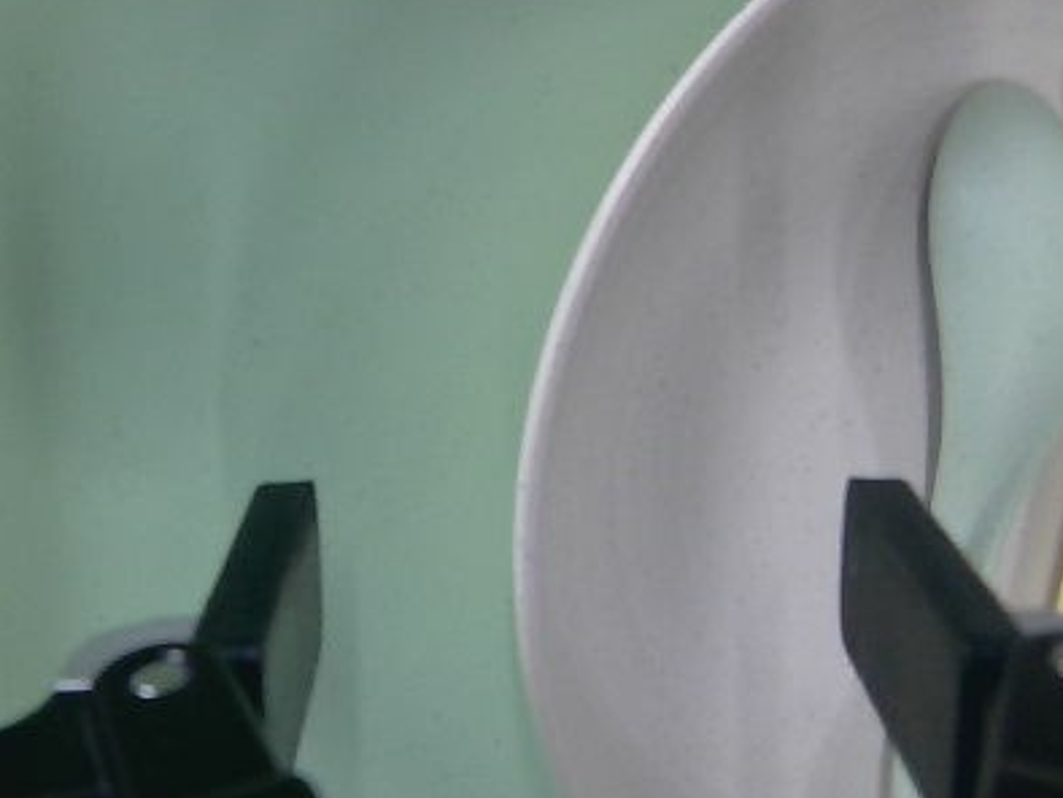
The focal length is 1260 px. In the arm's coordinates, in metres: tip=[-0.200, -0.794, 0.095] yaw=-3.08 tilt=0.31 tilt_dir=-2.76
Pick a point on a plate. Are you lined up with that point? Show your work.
Plate: pixel (735, 357)
Where the gripper would land: (472, 432)
Gap right in the image ≈ 0.046 m
Gap up in the image ≈ 0.010 m
Image right, in the arm's axes = (cos(yaw), sin(yaw)) = (cos(-3.08), sin(-3.08)) = (-0.998, -0.062)
Image up, in the arm's axes = (-sin(yaw), cos(yaw)) = (0.062, -0.998)
Move = gap right * image right + gap up * image up = 0.046 * (-0.998, -0.062) + 0.010 * (0.062, -0.998) = (-0.045, -0.013) m
Goal = tip + move = (-0.200, -0.794) + (-0.045, -0.013) = (-0.245, -0.807) m
Length of the move = sqrt((-0.045)^2 + (-0.013)^2) = 0.047 m
Lined up (within 0.02 m)? 0.047 >= 0.02, so no
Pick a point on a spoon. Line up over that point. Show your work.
Spoon: pixel (1013, 214)
Where the gripper would land: (472, 432)
Gap right in the image ≈ 0.094 m
Gap up in the image ≈ 0.034 m
Image right, in the arm's axes = (cos(yaw), sin(yaw)) = (cos(-3.08), sin(-3.08)) = (-0.998, -0.062)
Image up, in the arm's axes = (-sin(yaw), cos(yaw)) = (0.062, -0.998)
Move = gap right * image right + gap up * image up = 0.094 * (-0.998, -0.062) + 0.034 * (0.062, -0.998) = (-0.092, -0.040) m
Goal = tip + move = (-0.200, -0.794) + (-0.092, -0.040) = (-0.292, -0.834) m
Length of the move = sqrt((-0.092)^2 + (-0.040)^2) = 0.100 m
Lined up to begin with (within 0.02 m)? 0.100 >= 0.02, so no
